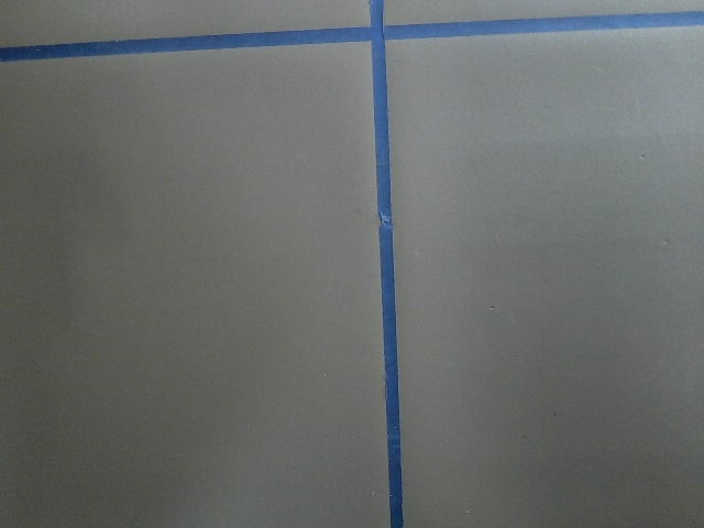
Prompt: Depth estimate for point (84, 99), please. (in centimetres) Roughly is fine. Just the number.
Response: 37

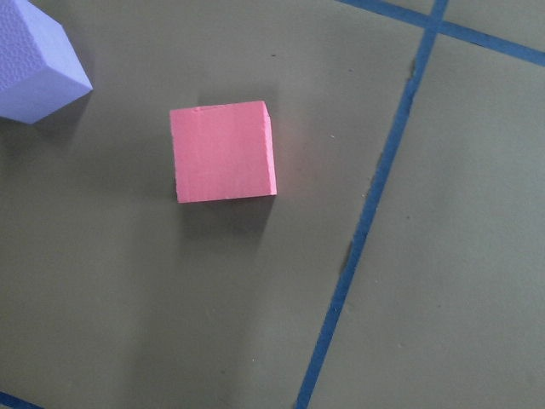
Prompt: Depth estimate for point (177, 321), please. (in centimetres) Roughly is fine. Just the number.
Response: 32

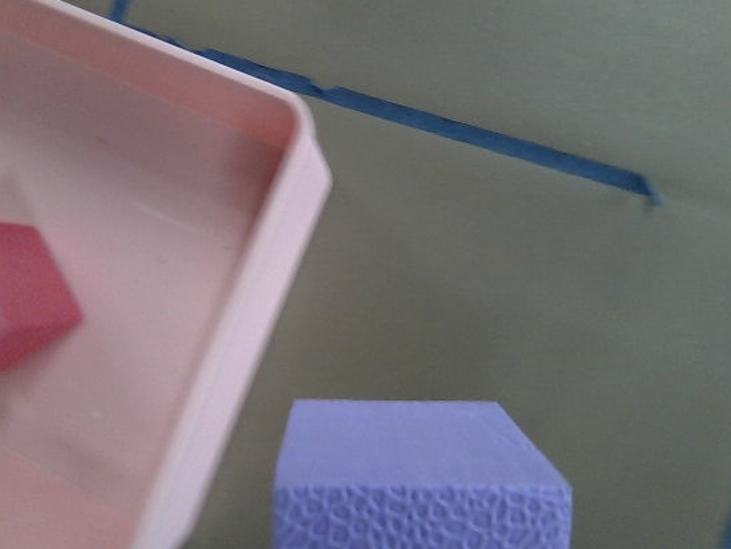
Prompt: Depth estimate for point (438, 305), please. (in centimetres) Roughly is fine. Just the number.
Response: 33

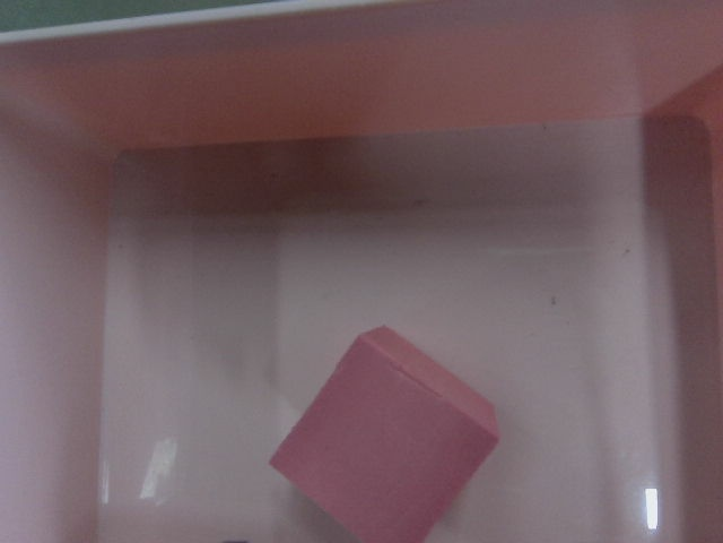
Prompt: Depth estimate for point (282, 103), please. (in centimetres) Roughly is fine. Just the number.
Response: 24

